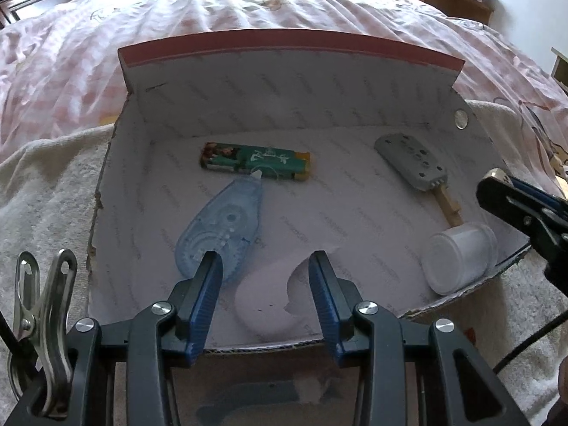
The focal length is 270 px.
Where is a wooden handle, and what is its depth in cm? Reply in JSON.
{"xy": [448, 204], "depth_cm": 17.5}
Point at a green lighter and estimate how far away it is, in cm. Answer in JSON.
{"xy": [256, 161], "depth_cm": 18.5}
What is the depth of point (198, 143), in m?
0.207
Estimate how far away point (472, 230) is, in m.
0.129
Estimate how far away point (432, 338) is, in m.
0.060
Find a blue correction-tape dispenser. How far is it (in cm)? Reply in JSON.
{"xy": [220, 230], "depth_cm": 15.4}
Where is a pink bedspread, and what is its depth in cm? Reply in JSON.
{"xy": [267, 8], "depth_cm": 36.5}
